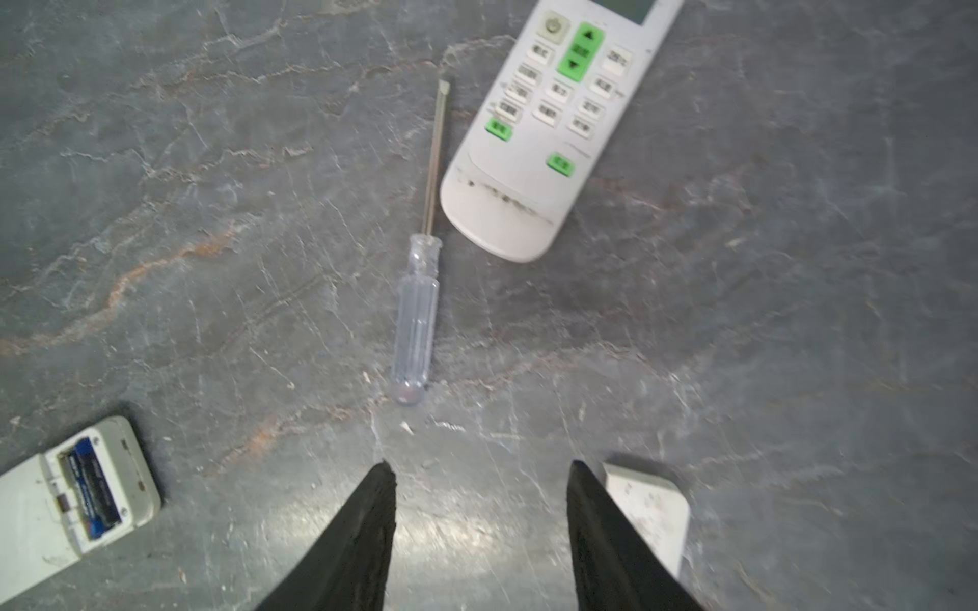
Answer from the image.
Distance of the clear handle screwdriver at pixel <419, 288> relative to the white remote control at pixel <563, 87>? 10.4 cm.
